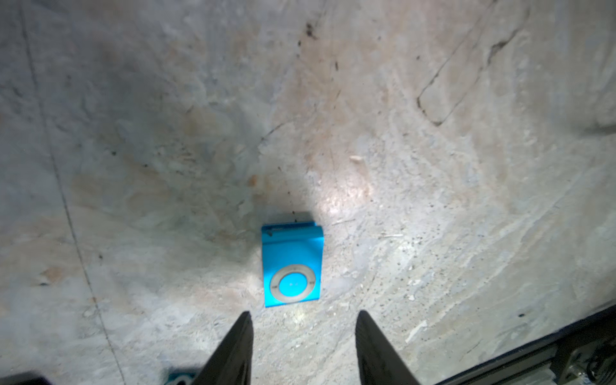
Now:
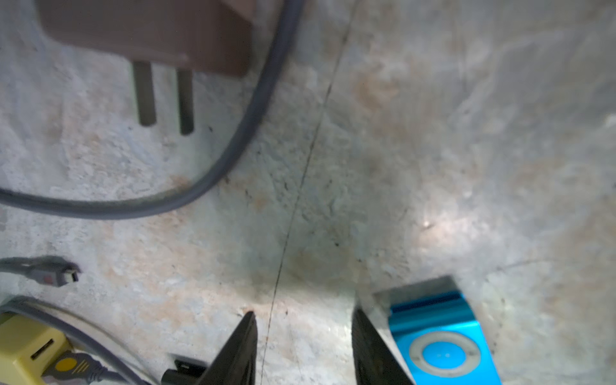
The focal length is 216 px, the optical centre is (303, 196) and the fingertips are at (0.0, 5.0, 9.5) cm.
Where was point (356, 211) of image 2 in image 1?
[115, 108]
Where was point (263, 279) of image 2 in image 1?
[51, 224]
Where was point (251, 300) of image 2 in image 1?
[50, 258]
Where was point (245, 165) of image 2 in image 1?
out of view
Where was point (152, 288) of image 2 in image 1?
out of view
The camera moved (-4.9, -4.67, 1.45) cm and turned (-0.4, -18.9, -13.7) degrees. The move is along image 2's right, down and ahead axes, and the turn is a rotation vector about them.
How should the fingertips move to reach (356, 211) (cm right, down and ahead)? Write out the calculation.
Same point in image 1: (115, 108)
Lens distortion: small
With the camera's turn undone = (115, 108) rotated by (0.4, 18.9, 13.7) degrees = (234, 94)
Disparity in x = 234 − 356 = -122 px
Pixels from centre = 234 − 303 = -69 px
Depth = (focal length × move right − pixels from centre × move ahead) ÷ disparity = (216 × (-4.9) − (-69) × 1.45) ÷ (-122) = (-1058.4 − (-100.05)) ÷ (-122) = -958.35 ÷ (-122) = 7.9 cm
Right of the camera = (x − centre x) × depth ÷ focal length = (356 − 303) × 7.9 ÷ 216 = 1.9 cm
Down from the camera = (y − centre y) × depth ÷ focal length = (211 − 196) × 7.9 ÷ 216 = 0.5 cm
Offset = (right, down, depth) − fingertips = (1.9, 0.5, 7.9) − (0.0, 5.0, 9.5) = (1.9, -4.5, -1.6) cm
Is that point where the fingertips would close? no
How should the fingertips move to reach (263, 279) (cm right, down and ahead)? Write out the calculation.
Same point in image 1: (51, 224)
Lens distortion: small
With the camera's turn undone = (51, 224) rotated by (0.4, 18.9, 13.7) degrees = (176, 177)
Disparity in y = 177 − 279 = -102 px
Pixels from centre = 177 − 196 = -19 px
Depth = (focal length × move down − pixels from centre × move ahead) ÷ disparity = (216 × (-4.67) − (-19) × 1.45) ÷ (-102) = (-1008.72 − (-27.55)) ÷ (-102) = -981.17 ÷ (-102) = 9.6 cm
Right of the camera ≈ -1.8 cm
Down from the camera ≈ 3.5 cm
Offset = (right, down, depth) − fingertips = (-1.8, 3.5, 9.6) − (0.0, 5.0, 9.5) = (-1.8, -1.5, 0.1) cm
Is that point where the fingertips would close? maybe
